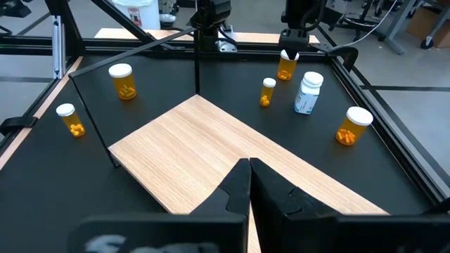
Operator: Hey, is the small amber bottle at (66, 112) more than 97 centimeters away from the gripper's fingertips if you measure in a straight line?
a. Yes
b. No
Robot: b
Operator: To come in line with the stationary gripper, must the white cap at (360, 116) move to the left?
a. Yes
b. No
Robot: a
Operator: Please indicate whether the gripper jaws are to the right or left of the newly placed bottle at (306, 97) in the image.
a. left
b. right
Robot: a
